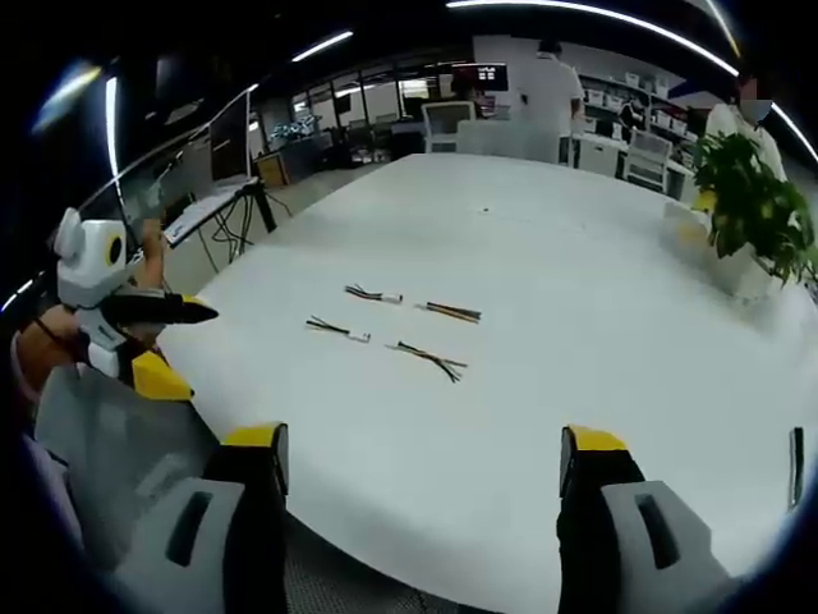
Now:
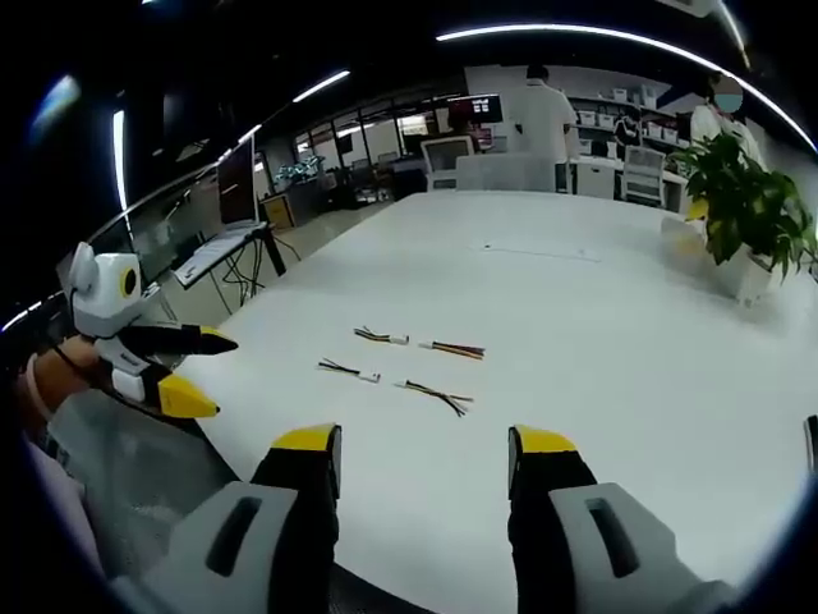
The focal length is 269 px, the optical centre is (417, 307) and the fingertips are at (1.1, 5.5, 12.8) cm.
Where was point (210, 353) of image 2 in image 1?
[191, 322]
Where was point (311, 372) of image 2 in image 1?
[298, 332]
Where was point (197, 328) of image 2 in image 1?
[179, 296]
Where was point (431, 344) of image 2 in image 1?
[425, 305]
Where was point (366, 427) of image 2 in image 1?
[353, 389]
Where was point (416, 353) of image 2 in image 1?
[409, 313]
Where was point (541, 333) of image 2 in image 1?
[539, 301]
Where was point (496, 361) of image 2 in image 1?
[491, 326]
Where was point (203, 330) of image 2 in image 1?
[185, 299]
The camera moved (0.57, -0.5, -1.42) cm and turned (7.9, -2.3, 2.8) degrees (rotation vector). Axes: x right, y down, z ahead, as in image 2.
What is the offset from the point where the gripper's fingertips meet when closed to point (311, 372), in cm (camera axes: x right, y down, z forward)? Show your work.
Match in image 1: (298, 332)
Lens distortion: small
Corrected for the turn = (298, 332) rotated by (-7.9, 2.3, -2.8) degrees = (310, 375)
Disparity in y = 375 - 372 = 3 px, too small to triangulate
Depth by eye ≈ 34.3 cm
Right of the camera ≈ -14.7 cm
Down from the camera ≈ 9.1 cm
From the fingertips = (right, down, depth) - fingertips = (-14.7, 9.1, 34.3) - (1.1, 5.5, 12.8) = (-15.8, 3.6, 21.5) cm
Between the fingers? no
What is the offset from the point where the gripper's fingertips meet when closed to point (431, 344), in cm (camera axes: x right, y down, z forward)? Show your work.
Match in image 1: (425, 305)
Lens distortion: small
Corrected for the turn = (425, 305) rotated by (-7.9, 2.3, -2.8) degrees = (437, 342)
Disparity in x = 437 - 431 = 6 px, too small to triangulate
Depth by eye ≈ 35.3 cm
Right of the camera = (x - centre x) × depth / focal length = (431 - 417) × 35.3 / 269 = 1.8 cm
Down from the camera = (y - centre y) × depth / focal length = (344 - 307) × 35.3 / 269 = 4.9 cm
From the fingertips = (right, down, depth) - fingertips = (1.8, 4.9, 35.3) - (1.1, 5.5, 12.8) = (0.7, -0.6, 22.5) cm
Between the fingers? no
